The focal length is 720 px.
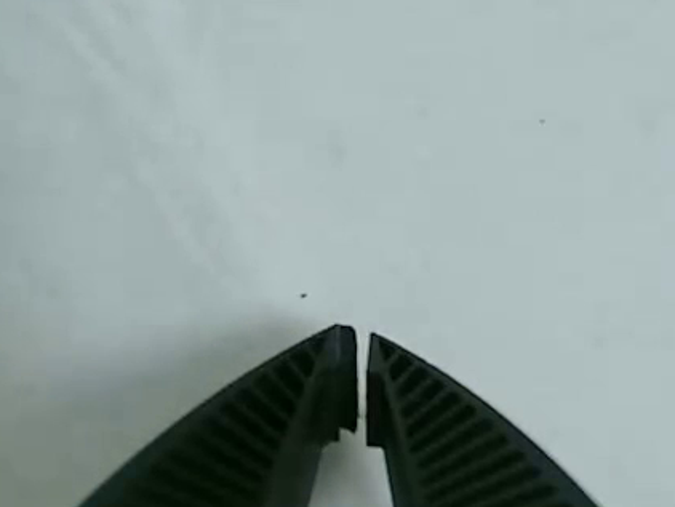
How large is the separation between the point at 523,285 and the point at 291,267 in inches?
1.72

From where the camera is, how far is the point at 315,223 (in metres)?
0.136

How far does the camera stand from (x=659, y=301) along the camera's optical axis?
0.434 ft

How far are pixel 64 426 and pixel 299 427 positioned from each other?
0.055 meters

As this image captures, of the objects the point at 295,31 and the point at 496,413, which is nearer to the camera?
the point at 496,413

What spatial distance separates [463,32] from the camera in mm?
136

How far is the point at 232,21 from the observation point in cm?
13.8

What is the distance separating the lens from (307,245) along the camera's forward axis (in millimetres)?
136

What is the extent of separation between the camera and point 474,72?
135 millimetres

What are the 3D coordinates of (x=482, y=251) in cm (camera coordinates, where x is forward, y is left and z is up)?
(13.4, -2.7, 0.0)

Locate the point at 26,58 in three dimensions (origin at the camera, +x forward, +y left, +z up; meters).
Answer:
(0.139, 0.057, 0.036)

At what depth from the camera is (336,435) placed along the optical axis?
12.5 centimetres

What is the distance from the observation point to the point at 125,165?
5.42 inches

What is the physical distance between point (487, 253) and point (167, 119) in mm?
65

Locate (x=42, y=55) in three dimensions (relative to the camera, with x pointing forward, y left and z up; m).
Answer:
(0.139, 0.054, 0.037)

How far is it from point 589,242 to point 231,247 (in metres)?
0.067

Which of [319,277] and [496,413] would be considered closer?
[496,413]

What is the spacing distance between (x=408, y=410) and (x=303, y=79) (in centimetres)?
6.6

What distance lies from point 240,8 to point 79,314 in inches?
2.53

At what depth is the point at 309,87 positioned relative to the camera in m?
0.137
